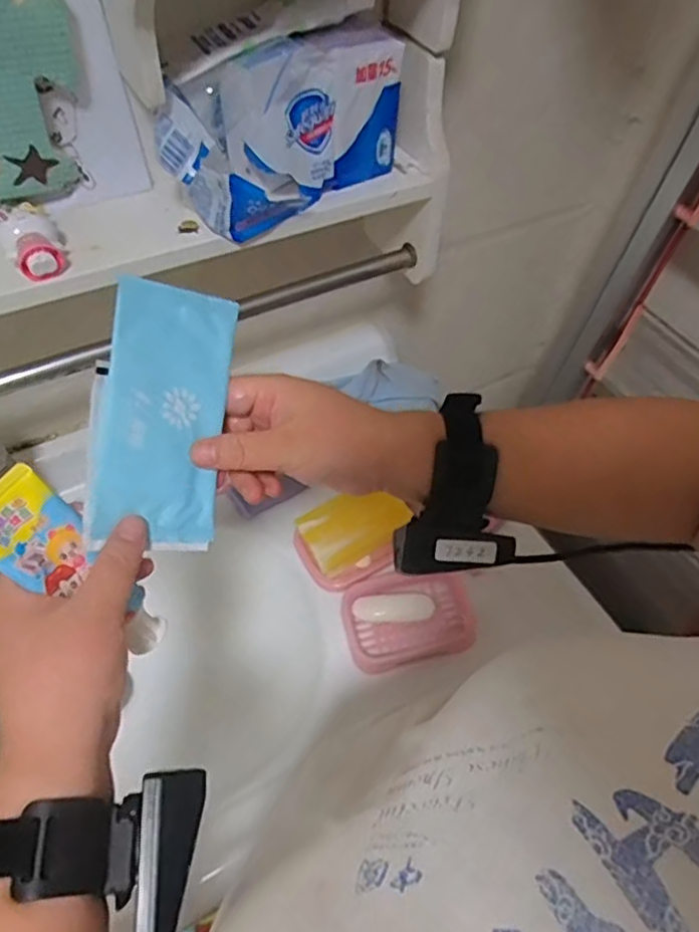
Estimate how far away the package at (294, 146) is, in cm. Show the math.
Edge pixels: (159, 159), (405, 51)
True span: about 20.0 cm
Span in the image = sqrt((405 - 159)^2 + (159 - 51)^2) = 269 px
Focal length: about 630 px
Distance = focal length * true span / span in the image = 630 * 20.0 / 269 = 46.8 cm
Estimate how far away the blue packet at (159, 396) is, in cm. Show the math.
Edge pixels: (182, 288), (154, 549)
True span: about 14.1 cm
Span in the image = sqrt((182 - 154)^2 + (549 - 288)^2) = 262 px
Distance = focal length * true span / span in the image = 630 * 14.1 / 262 = 33.9 cm
